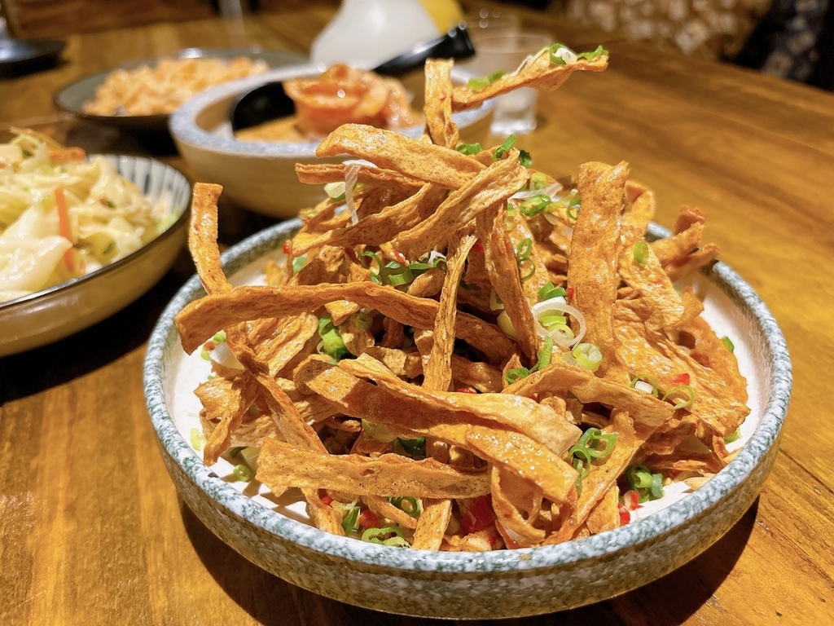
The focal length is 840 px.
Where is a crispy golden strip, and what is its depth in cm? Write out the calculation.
Position in the image: (318, 297)
Edges: (187, 305), (513, 345)
Apparent size = √((513 - 187)² + (345 - 305)²) = 328 px
Real size ≈ 10.7 cm
Distance = focal length · real size / apparent size = 840 · 10.7 / 328 = 27.4 cm
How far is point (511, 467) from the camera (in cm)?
23.7
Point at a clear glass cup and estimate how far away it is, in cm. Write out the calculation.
Position in the image: (508, 62)
Edges: (509, 33), (513, 134)
Apparent size = √((513 - 509)² + (134 - 33)²) = 101 px
Real size ≈ 8.4 cm
Distance = focal length · real size / apparent size = 840 · 8.4 / 101 = 69.9 cm
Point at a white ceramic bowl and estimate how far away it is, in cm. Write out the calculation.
Position in the image: (475, 570)
Edges: (179, 491), (760, 486)
Apparent size = √((760 - 179)² + (491 - 486)²) = 581 px
Real size ≈ 16.2 cm
Distance = focal length · real size / apparent size = 840 · 16.2 / 581 = 23.4 cm
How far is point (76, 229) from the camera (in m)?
0.432
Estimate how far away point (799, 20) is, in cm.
98.0
